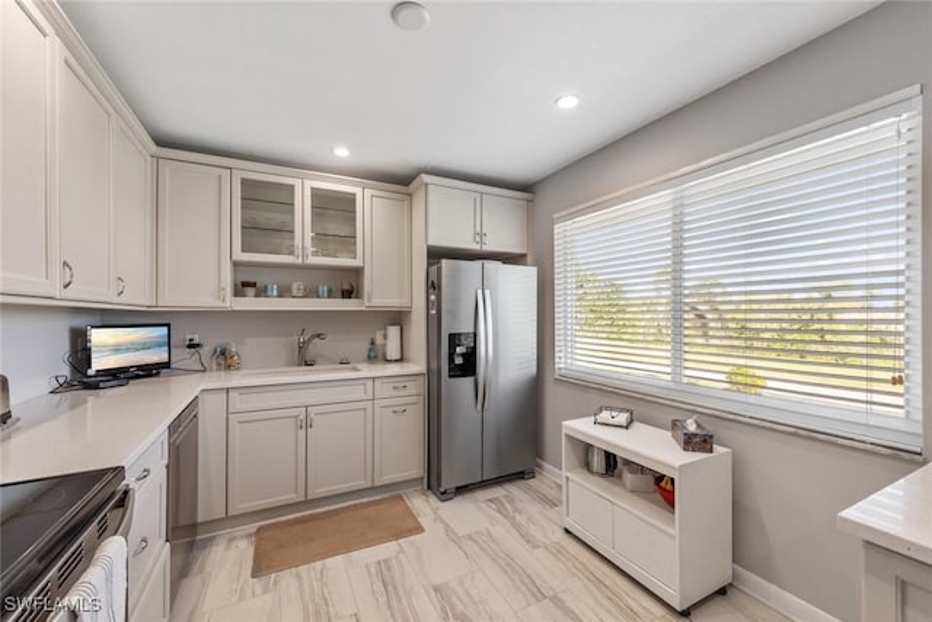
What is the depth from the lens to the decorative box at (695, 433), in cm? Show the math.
Opposite edges: (671, 435), (714, 435)
Real span across the line of sight ≈ 20.6 cm
Span in the image = 714 - 671 = 43 px
Focal length ≈ 380 px
Distance from the camera = focal length × real span / span in the image = 380 × 20.6 / 43 = 182.0 cm
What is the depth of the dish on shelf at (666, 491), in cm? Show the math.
Opposite edges: (668, 476), (671, 508)
Real span across the line of sight ≈ 16.7 cm
Span in the image = √((671 - 668)² + (508 - 476)²) = 32 px
Distance from the camera = focal length × real span / span in the image = 380 × 16.7 / 32 = 198.3 cm
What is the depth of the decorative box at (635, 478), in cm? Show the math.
Opposite edges: (620, 477), (654, 477)
Real span across the line of sight ≈ 18.9 cm
Span in the image = 654 - 620 = 34 px
Distance from the camera = focal length × real span / span in the image = 380 × 18.9 / 34 = 211.2 cm
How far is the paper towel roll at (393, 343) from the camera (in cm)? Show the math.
Opposite edges: (393, 325), (393, 361)
Real span across the line of sight ≈ 32.1 cm
Span in the image = 361 - 325 = 36 px
Distance from the camera = focal length × real span / span in the image = 380 × 32.1 / 36 = 338.8 cm
